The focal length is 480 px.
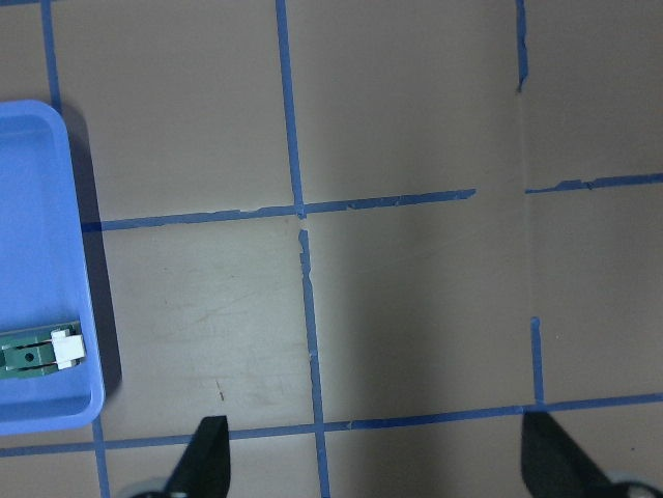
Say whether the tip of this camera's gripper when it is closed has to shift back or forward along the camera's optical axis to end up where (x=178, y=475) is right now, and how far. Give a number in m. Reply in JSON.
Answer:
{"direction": "back", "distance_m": 0.048}

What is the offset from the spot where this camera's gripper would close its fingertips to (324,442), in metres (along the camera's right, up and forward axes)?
(-0.023, -0.154, 0.370)

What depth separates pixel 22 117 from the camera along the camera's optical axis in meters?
0.48

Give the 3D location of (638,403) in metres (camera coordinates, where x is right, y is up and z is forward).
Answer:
(0.337, -0.168, 0.530)

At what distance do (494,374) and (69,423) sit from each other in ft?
1.48

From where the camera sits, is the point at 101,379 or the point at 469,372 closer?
the point at 101,379

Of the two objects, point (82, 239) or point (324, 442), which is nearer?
point (82, 239)

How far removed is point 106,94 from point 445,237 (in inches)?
15.18

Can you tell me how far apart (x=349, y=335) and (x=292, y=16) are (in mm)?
339

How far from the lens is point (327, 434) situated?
0.53 m

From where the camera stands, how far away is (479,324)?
0.52 metres

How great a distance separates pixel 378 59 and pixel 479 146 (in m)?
0.14

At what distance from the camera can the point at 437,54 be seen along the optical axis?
1.632ft

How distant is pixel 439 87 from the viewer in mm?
500

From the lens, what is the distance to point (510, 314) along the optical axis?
1.708 ft

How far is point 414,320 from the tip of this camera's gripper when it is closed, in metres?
0.37

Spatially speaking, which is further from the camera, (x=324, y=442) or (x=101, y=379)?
(x=324, y=442)

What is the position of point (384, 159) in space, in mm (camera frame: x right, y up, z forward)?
(53, 96, 506)

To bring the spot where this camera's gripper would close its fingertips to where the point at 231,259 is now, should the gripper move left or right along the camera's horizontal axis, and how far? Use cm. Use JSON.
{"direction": "left", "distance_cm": 12.2}

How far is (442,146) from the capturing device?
0.51m

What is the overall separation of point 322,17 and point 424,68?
11.7 centimetres

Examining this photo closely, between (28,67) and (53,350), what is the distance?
29.1 cm

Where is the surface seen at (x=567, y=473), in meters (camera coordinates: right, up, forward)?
(0.056, -0.054, 0.116)

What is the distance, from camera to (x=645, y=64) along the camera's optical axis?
0.50m

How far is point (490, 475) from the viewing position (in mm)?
535
